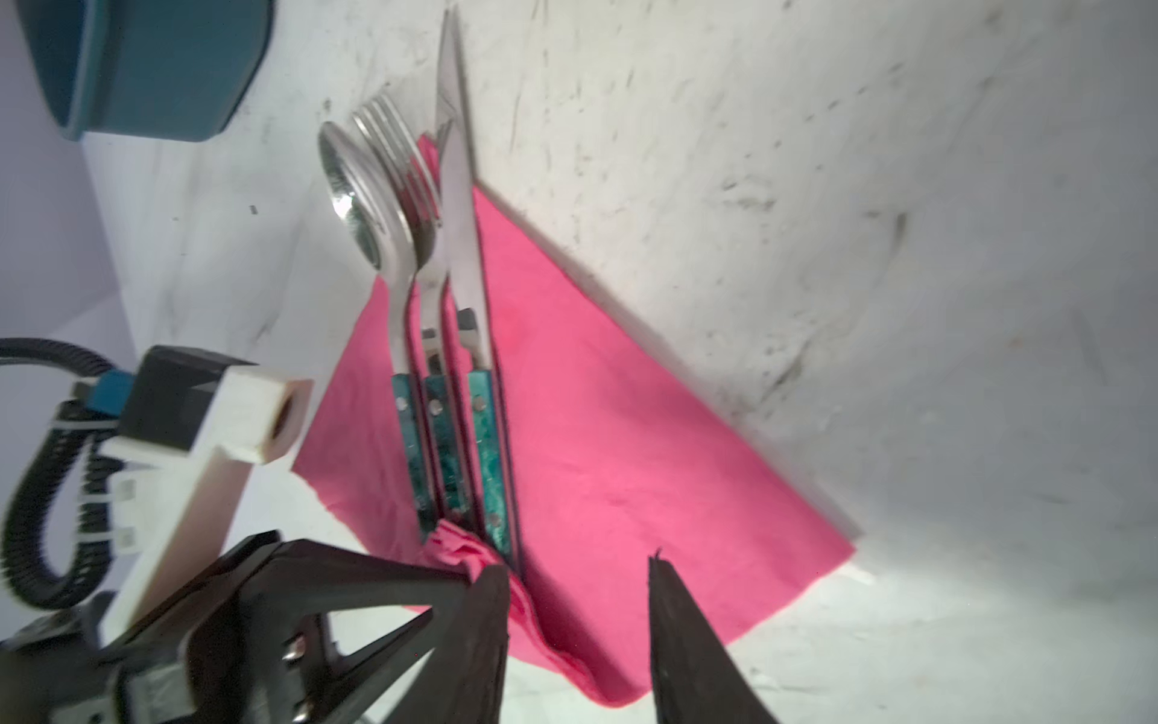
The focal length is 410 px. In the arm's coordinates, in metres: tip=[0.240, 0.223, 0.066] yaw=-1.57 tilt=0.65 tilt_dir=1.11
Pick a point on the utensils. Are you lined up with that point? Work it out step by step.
Utensils: at (460, 239)
Spot straight below the gripper: (650, 488)
Error right in the picture ≈ -0.080 m
Error up in the picture ≈ 0.076 m
Picture right, in the arm's axes = (cos(yaw), sin(yaw)) = (cos(-1.57), sin(-1.57)) = (0.001, -1.000)
Picture up, in the arm's axes = (-sin(yaw), cos(yaw)) = (1.000, 0.001)
Move = error right · picture right + error up · picture up = -0.080 · (0.001, -1.000) + 0.076 · (1.000, 0.001) = (0.076, 0.080) m
Goal = tip + move = (0.240, 0.223) + (0.076, 0.080) = (0.316, 0.303) m
Distance to move = √(0.076² + 0.080²) = 0.110 m
Lined up (within 0.02 m)? 0.110 ≥ 0.02, so no
